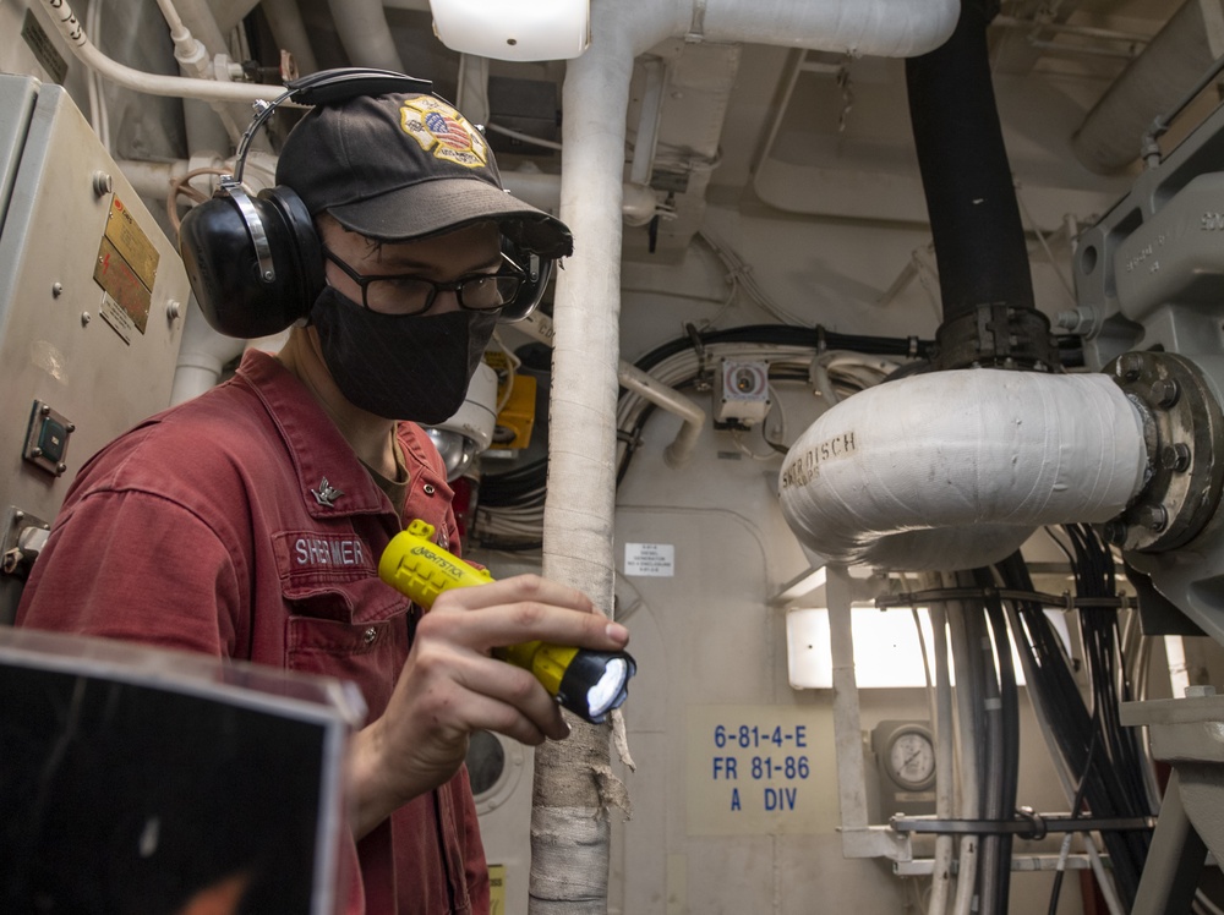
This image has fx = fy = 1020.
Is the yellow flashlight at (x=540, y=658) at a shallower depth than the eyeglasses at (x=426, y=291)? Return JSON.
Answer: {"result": true}
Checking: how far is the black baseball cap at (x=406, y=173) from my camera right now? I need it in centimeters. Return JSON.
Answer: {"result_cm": 64.0}
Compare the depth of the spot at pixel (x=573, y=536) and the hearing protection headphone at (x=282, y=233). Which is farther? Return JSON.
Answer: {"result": "spot at pixel (x=573, y=536)"}
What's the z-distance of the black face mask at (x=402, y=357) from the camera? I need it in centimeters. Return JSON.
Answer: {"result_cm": 67.1}
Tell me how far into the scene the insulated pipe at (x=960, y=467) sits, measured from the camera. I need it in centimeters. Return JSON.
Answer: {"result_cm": 96.1}
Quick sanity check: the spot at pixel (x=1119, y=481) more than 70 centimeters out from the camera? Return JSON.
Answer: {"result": true}
